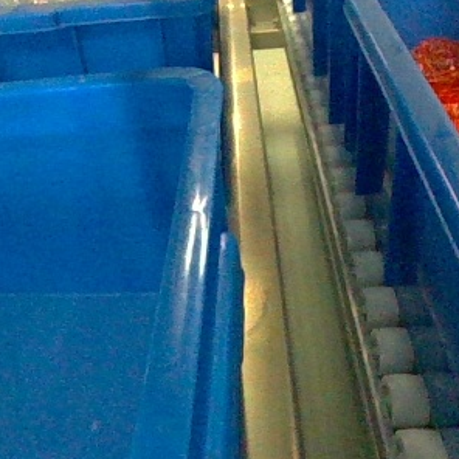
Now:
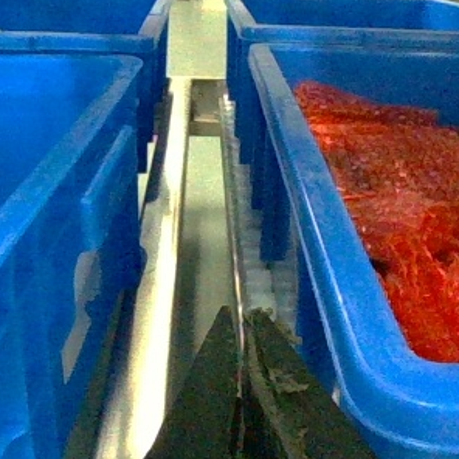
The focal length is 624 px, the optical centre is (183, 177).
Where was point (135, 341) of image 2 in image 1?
[250, 438]
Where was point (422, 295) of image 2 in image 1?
out of view
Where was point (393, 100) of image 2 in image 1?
out of view
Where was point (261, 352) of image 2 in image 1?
on the gripper
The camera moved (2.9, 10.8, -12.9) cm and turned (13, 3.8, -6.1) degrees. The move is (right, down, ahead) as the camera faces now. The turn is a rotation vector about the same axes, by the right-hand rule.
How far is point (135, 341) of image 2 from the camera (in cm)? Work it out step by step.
In image 1: (250, 438)
Lens distortion: small
Corrected for the turn = (250, 438) rotated by (-13, -3.8, 6.1) degrees = (175, 628)
Shift in y = 628 - 341 = 287 px
Pixels from centre = 628 - 177 = 451 px
Depth = (focal length * move down - pixels from centre * move ahead) / shift = (624 * 10.8 - 451 * (-12.9)) / 287 = (6739.2 - (-5817.9)) / 287 = 12557.1 / 287 = 43.8 cm
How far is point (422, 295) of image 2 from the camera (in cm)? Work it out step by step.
In image 1: out of view, so can't triangulate
Depth: about 31.1 cm
